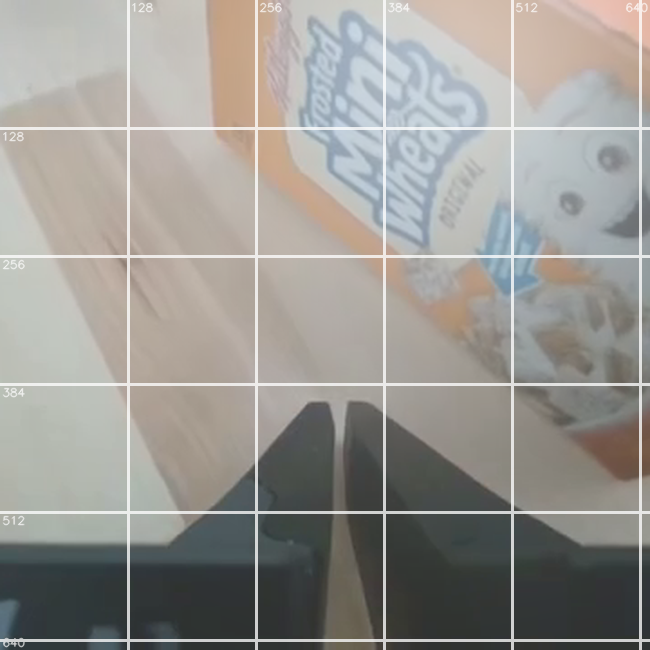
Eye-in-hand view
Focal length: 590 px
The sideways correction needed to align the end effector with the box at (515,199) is 24 millimeters right.
